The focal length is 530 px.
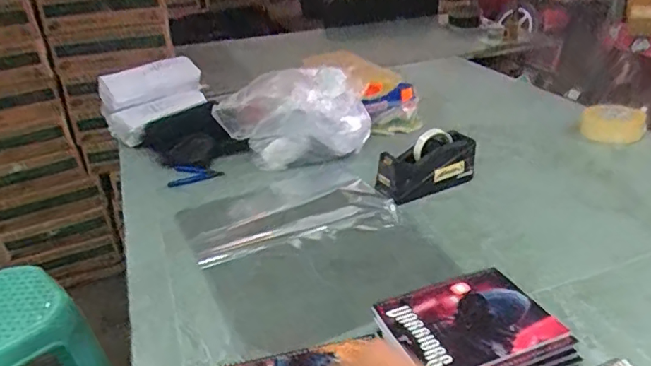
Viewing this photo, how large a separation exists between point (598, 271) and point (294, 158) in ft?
2.284

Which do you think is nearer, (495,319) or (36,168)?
(495,319)

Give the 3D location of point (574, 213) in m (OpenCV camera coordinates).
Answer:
(0.455, 0.056, 0.961)

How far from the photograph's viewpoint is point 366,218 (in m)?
1.031

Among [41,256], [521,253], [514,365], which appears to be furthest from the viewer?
[41,256]

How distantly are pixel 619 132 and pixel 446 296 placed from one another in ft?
2.839

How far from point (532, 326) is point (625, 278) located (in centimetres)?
24.6

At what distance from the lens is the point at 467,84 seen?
5.563 ft

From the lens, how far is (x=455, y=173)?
1.102m

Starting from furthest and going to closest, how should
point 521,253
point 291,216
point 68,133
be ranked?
point 68,133 → point 291,216 → point 521,253

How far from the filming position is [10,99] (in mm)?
2543

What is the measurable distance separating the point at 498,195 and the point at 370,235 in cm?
27.8

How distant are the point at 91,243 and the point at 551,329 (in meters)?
2.288

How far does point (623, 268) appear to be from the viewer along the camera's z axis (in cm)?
82.2

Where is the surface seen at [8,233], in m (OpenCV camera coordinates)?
(-1.429, 0.227, 2.366)

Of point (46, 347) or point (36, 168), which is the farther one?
point (36, 168)

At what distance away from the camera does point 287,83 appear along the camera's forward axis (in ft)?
3.978

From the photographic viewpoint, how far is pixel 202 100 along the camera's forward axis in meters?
1.730

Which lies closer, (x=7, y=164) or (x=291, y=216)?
(x=291, y=216)

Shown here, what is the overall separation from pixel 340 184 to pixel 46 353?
2.685 feet

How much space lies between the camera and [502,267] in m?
0.852

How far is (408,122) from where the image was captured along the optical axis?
1.483 meters

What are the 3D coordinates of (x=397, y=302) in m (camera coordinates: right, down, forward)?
(0.098, 0.163, 0.720)
